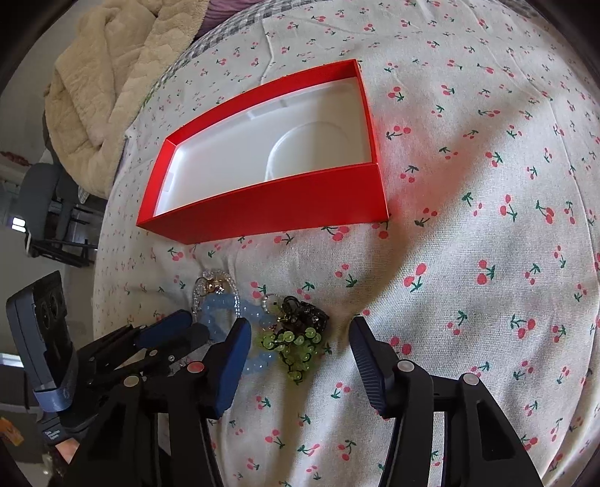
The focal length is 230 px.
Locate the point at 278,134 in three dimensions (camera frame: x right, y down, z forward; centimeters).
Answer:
(-1.5, -8.5, 13.4)

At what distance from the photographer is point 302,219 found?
0.135m

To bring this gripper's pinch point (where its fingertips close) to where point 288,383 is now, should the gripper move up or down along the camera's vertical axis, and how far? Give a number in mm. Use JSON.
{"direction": "down", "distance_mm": 43}

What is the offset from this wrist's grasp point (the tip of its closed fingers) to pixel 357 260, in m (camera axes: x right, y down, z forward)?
(0.031, -0.038, 0.001)

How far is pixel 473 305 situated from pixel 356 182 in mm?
91

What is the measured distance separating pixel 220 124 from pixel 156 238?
133 mm

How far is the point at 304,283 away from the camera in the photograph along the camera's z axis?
0.144 m

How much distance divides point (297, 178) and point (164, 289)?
0.598ft

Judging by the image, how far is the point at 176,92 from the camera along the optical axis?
0.273m

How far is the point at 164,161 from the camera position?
6.65 inches

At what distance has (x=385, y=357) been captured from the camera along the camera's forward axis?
8.2 centimetres

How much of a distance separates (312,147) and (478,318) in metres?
0.134

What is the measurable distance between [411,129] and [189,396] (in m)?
0.193

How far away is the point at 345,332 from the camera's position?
119mm

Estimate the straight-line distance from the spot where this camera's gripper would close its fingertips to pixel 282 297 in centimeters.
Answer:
2.9

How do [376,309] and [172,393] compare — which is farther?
[376,309]

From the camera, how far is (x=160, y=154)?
0.541 ft

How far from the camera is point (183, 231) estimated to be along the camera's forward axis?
16.2cm

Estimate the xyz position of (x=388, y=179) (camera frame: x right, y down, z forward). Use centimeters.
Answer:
(5.6, -5.4, 13.3)

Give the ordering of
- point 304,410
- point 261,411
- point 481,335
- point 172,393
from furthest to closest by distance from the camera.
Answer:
point 261,411 → point 304,410 → point 481,335 → point 172,393

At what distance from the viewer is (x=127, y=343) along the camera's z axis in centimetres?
15.0

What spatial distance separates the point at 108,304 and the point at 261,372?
34.1cm

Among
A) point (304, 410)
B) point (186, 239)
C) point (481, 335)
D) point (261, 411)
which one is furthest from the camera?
point (186, 239)

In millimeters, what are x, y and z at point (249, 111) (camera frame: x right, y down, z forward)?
(-39, -114, 142)

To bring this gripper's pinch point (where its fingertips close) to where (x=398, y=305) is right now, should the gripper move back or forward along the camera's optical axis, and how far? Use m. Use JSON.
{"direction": "back", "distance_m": 0.019}

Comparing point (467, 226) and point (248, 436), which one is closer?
point (467, 226)

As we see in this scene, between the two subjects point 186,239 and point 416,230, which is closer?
point 416,230
